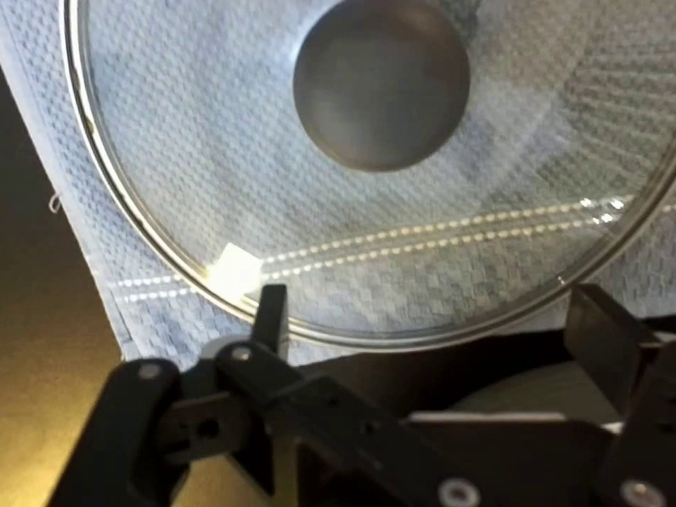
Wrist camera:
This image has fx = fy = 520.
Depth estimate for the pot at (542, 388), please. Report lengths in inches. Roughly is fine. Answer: Around 9 in
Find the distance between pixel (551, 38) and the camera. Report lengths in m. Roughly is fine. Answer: Around 0.21 m
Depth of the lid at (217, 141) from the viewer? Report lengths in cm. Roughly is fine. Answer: Around 24 cm
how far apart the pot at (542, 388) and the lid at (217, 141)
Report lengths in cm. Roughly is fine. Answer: Around 19 cm
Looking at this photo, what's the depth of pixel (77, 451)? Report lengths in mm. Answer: Around 85 mm
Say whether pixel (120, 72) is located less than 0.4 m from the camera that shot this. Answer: Yep
